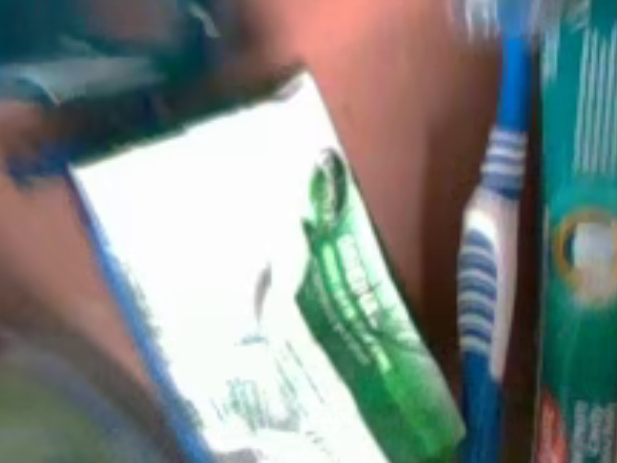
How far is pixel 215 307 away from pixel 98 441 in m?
0.040

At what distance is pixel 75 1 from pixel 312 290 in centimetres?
8.9

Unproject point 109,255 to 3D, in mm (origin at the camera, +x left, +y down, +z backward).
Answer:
(44, 5, -207)

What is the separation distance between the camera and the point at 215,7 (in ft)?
0.706

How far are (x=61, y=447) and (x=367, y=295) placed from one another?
0.071m

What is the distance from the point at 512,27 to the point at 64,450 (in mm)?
128

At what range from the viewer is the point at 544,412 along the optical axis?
0.677ft

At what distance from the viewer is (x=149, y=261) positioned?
0.663 feet

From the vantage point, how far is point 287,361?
201mm

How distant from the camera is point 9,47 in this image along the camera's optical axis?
11.2cm

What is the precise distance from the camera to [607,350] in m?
0.199

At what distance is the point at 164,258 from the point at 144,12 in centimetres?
6.1

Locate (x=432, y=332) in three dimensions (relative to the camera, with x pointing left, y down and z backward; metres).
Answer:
(-0.029, 0.023, -0.226)

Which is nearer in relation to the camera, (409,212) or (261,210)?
(261,210)

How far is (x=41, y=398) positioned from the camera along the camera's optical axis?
0.671ft

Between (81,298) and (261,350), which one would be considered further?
(81,298)

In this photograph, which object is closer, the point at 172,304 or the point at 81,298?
the point at 172,304

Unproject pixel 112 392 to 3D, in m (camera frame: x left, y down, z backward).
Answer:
(0.049, 0.040, -0.237)

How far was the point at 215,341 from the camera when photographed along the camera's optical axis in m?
0.204

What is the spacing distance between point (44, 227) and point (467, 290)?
4.18 inches

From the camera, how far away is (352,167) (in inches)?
8.76
